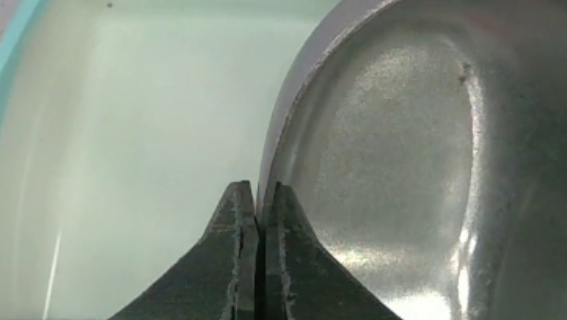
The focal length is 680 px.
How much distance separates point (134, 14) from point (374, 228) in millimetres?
508

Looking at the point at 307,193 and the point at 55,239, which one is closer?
the point at 307,193

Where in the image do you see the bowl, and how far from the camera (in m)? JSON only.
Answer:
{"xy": [484, 159], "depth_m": 0.159}

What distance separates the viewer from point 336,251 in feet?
0.542

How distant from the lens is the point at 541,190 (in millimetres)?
154

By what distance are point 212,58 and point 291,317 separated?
53.2 centimetres

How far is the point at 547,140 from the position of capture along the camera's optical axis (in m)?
0.149

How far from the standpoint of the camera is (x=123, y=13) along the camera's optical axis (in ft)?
2.046

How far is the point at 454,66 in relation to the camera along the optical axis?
14.9 centimetres

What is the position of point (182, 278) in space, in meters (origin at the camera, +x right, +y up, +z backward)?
(-0.014, -0.016, -0.093)

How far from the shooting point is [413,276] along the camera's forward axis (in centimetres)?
16.8

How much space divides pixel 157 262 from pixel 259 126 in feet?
0.456

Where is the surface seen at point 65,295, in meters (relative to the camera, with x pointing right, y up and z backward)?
(-0.174, -0.108, -0.543)

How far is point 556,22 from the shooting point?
12.8 cm

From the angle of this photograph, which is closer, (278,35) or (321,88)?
(321,88)

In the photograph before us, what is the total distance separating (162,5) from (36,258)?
0.250 metres

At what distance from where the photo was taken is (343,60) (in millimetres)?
141

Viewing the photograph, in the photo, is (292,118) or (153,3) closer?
(292,118)
